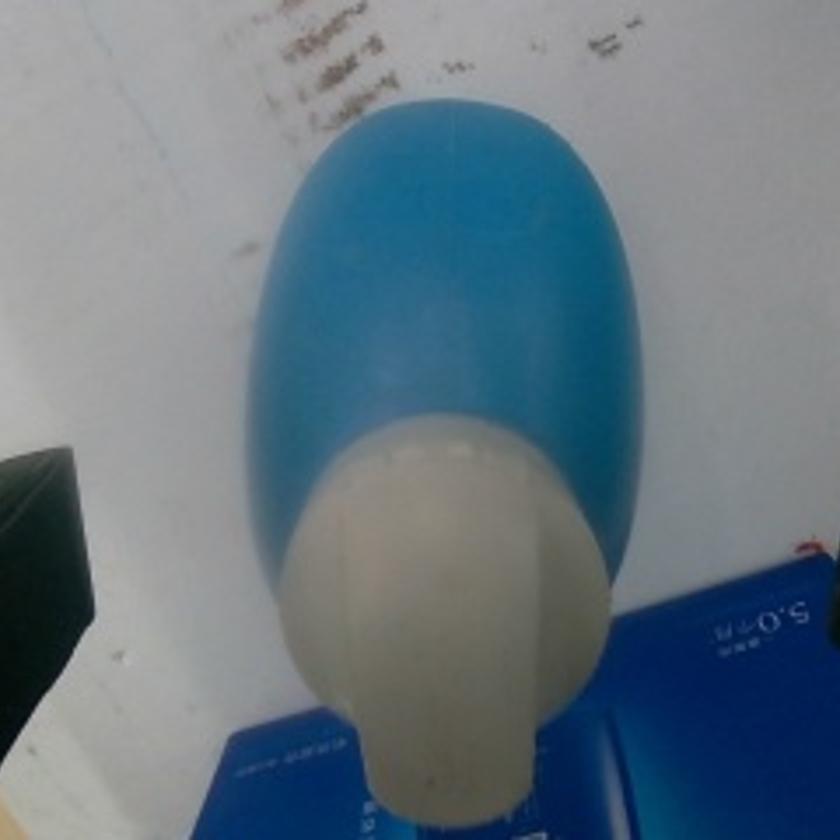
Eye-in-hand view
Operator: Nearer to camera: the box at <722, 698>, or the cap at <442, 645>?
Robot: cap
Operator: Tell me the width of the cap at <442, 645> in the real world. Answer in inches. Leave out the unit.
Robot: 1.2
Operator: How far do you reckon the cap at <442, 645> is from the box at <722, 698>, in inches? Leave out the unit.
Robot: 8.0
